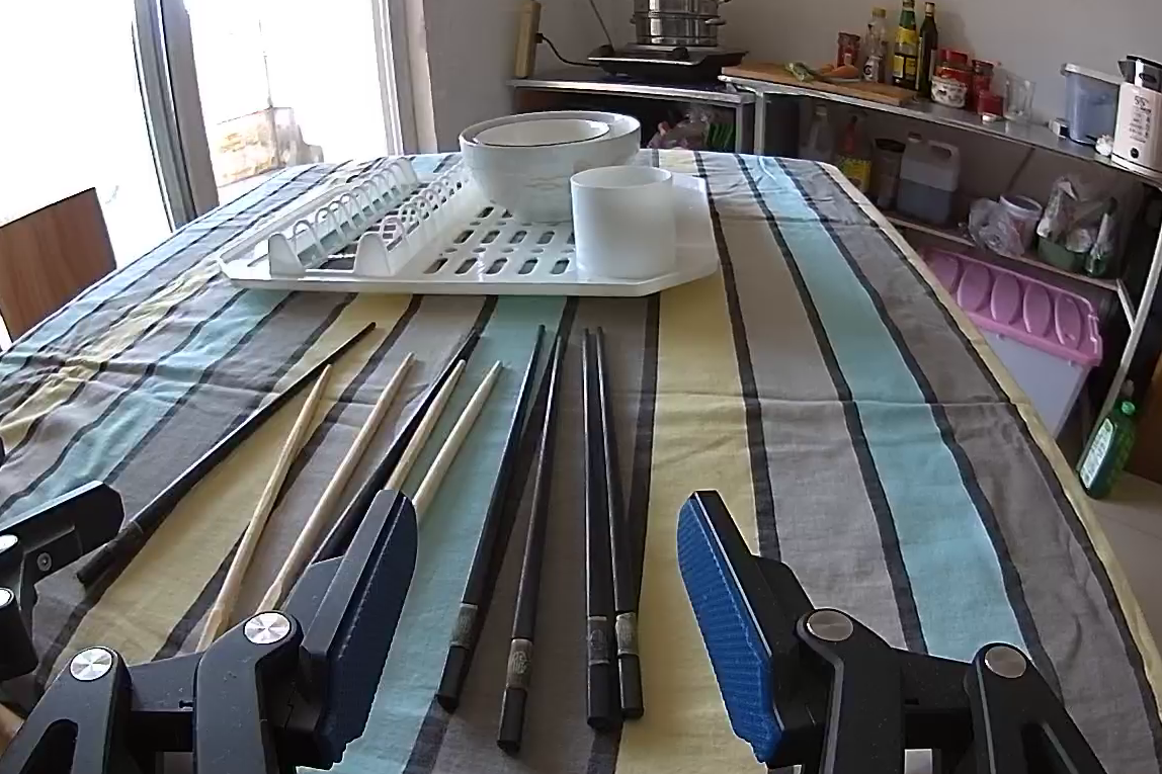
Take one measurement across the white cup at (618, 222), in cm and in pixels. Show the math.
Actual size ~ 6.6 cm
Edges: (573, 226), (674, 218)
Size in pixels = sqrt((674 - 573)**2 + (226 - 218)**2) = 101 px
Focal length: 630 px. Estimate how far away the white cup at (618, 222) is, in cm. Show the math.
Depth = focal length * actual size / size in pixels = 630 * 6.6 / 101 = 41.2 cm
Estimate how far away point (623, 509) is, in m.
0.24
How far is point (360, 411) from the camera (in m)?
0.31
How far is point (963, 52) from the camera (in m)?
1.25
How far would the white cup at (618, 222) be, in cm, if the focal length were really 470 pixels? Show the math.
Depth = focal length * actual size / size in pixels = 470 * 6.6 / 101 = 30.7 cm
